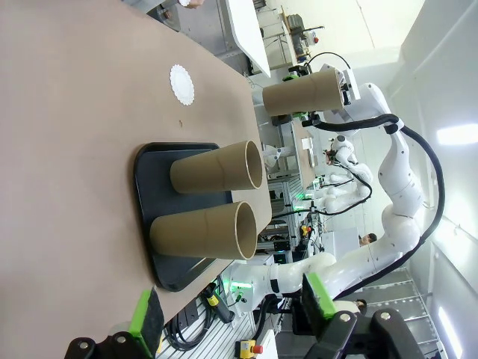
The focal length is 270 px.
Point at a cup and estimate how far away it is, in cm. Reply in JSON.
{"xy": [221, 231], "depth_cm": 36.2}
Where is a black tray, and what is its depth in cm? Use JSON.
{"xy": [157, 196], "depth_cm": 45.6}
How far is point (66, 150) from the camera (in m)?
0.29
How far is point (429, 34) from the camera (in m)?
1.51
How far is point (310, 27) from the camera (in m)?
4.00
